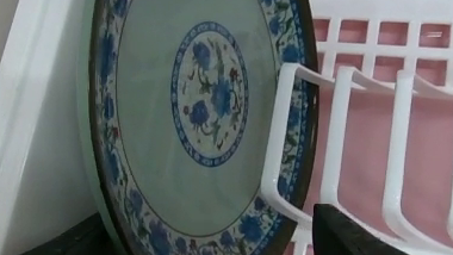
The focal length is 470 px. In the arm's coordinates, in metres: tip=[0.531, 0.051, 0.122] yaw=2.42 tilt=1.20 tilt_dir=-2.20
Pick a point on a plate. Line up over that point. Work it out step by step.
Plate: at (202, 7)
Where the gripper would land: (242, 229)
Gap right in the picture: about -0.003 m
Gap up in the picture: about 0.070 m
Picture right, in the arm's axes = (cos(yaw), sin(yaw)) = (cos(2.42), sin(2.42)) = (-0.751, 0.661)
Picture up, in the arm's axes = (-sin(yaw), cos(yaw)) = (-0.661, -0.751)
Move = gap right * picture right + gap up * picture up = -0.003 * (-0.751, 0.661) + 0.070 * (-0.661, -0.751) = (-0.044, -0.055) m
New position = tip + move = (0.531, 0.051) + (-0.044, -0.055) = (0.487, -0.004) m
Distance to move = sqrt((-0.044)^2 + (-0.055)^2) = 0.070 m
Lined up already (within 0.02 m)? 0.070 >= 0.02, so no
